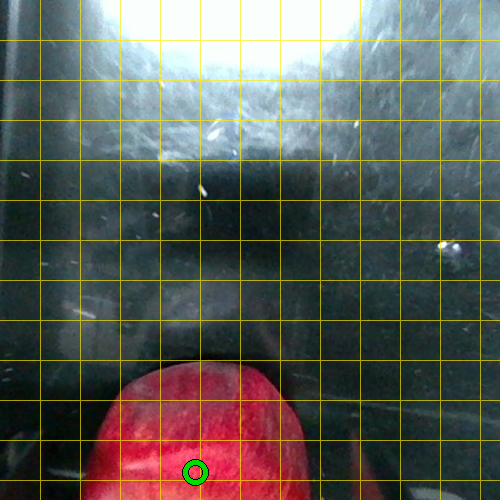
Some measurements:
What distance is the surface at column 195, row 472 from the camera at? 0.137m
